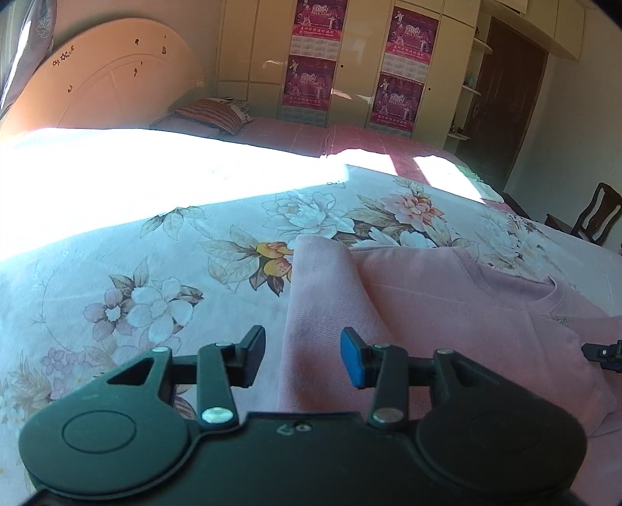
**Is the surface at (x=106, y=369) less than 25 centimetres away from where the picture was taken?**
Yes

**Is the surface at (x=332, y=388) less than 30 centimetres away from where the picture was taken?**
Yes

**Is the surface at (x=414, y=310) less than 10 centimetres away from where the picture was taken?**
No

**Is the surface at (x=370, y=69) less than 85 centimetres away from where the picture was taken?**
No

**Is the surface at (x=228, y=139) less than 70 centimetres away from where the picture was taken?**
No

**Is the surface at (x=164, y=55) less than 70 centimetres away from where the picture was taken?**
No

